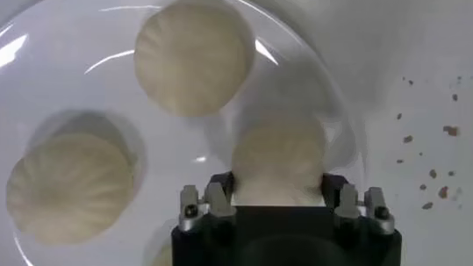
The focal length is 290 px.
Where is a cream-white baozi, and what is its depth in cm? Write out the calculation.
Location: (69, 186)
Edge pixels: (43, 144), (95, 234)
Size in the image = √((95 - 43)² + (234 - 144)²) = 104 px
True size ≈ 7.2 cm
Distance = focal length × true size / size in the image = 290 × 7.2 / 104 = 20.1 cm
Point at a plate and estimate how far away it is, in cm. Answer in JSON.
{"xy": [60, 86], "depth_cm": 21.9}
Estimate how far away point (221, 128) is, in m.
0.237
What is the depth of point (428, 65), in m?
0.250
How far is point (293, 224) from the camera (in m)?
0.151
